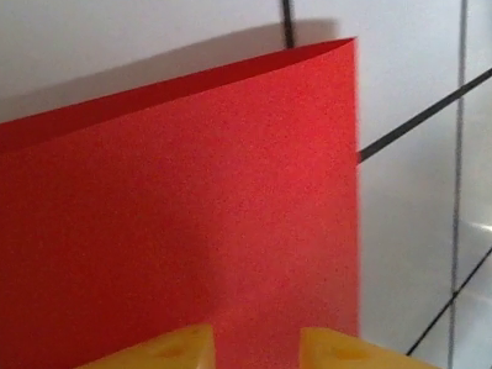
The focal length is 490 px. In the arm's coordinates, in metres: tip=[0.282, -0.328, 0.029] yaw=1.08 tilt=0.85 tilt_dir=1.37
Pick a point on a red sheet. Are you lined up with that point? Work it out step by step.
Red sheet: at (165, 206)
Where the gripper would land if it went straight down: (205, 322)
Error right in the picture ≈ -0.008 m
Error up in the picture ≈ 0.028 m
Picture right, in the arm's axes = (cos(yaw), sin(yaw)) = (cos(1.08), sin(1.08)) = (0.471, 0.882)
Picture up, in the arm's axes = (-sin(yaw), cos(yaw)) = (-0.882, 0.471)
Move = error right × picture right + error up × picture up = -0.008 × (0.471, 0.882) + 0.028 × (-0.882, 0.471) = (-0.028, 0.006) m
Goal = tip + move = (0.282, -0.328) + (-0.028, 0.006) = (0.254, -0.322) m
Distance to move = √((-0.028)² + 0.006²) = 0.029 m
Lined up (within 0.02 m)? 0.029 ≥ 0.02, so no
